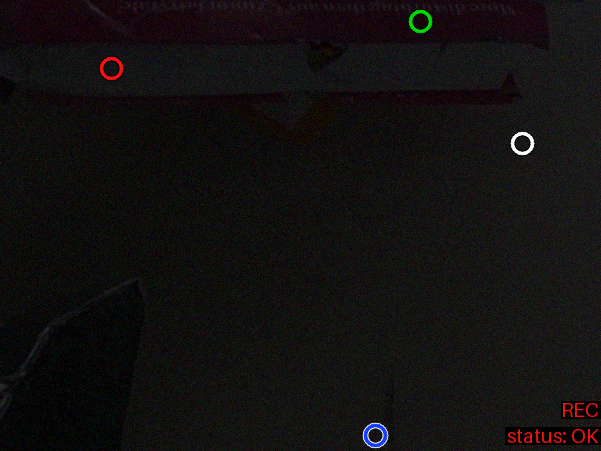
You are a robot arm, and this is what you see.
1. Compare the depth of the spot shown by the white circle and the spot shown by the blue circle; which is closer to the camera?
The spot shown by the blue circle.
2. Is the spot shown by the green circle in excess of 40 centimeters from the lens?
No.
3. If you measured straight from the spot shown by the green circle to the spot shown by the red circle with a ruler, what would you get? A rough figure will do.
9 centimeters.
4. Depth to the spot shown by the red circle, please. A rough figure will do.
20 centimeters.
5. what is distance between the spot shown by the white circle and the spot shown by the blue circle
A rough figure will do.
12 centimeters.
